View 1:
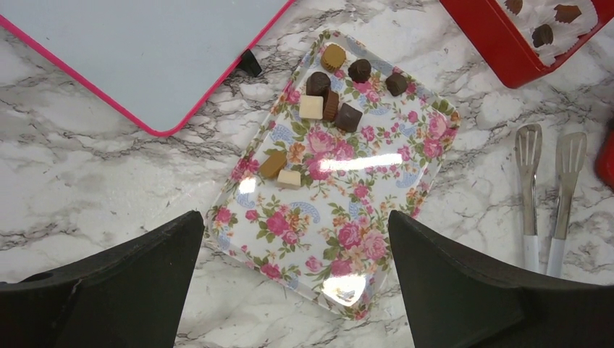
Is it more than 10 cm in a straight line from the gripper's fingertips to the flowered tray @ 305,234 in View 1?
yes
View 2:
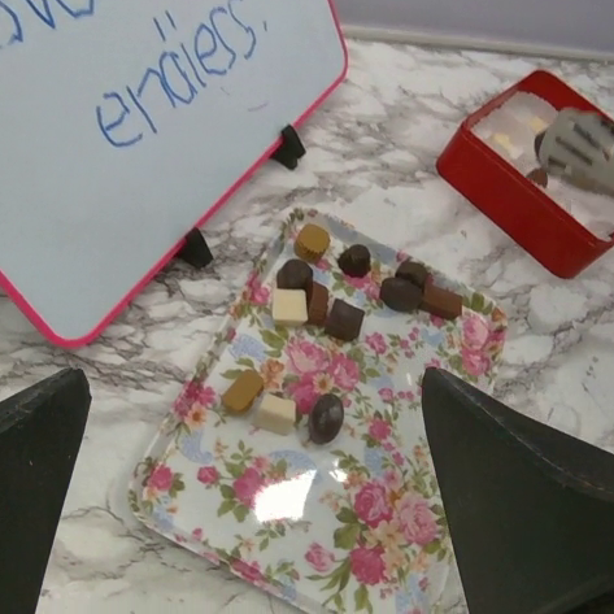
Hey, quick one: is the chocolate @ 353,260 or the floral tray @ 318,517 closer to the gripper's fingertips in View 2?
floral tray
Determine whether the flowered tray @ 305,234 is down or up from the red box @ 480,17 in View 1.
down
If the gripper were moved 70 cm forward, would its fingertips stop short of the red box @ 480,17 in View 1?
no
